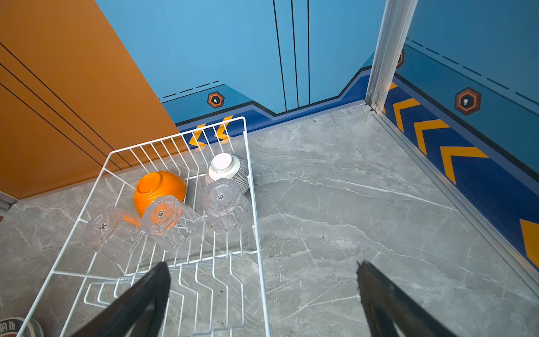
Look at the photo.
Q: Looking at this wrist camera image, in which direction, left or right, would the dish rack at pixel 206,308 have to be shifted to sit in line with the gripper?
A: right
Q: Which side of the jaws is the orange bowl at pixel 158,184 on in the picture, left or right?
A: left
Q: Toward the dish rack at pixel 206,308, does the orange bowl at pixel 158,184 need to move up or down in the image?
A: down
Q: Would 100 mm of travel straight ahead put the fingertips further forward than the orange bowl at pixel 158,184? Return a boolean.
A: false
